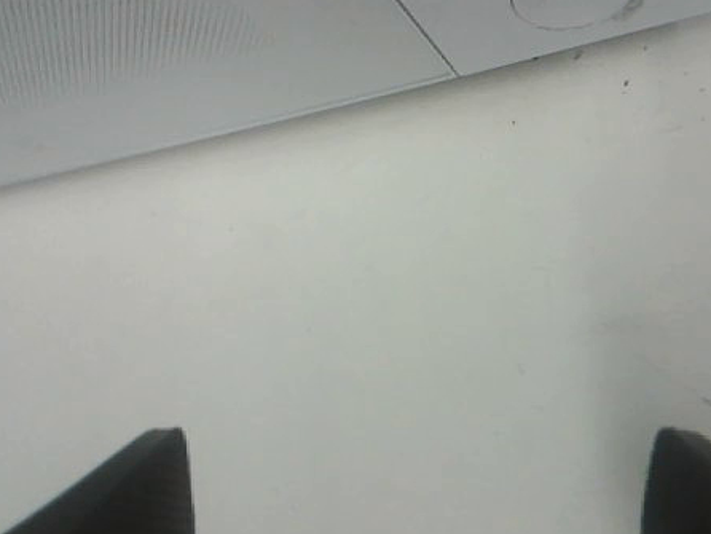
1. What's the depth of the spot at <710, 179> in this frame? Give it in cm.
About 24.4 cm.
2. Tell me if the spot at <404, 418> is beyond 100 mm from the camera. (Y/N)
Y
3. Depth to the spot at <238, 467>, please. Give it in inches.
That's 11.5 in.
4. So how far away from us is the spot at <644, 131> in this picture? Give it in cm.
Depth: 25.7 cm.
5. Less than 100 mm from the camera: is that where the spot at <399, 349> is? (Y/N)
N
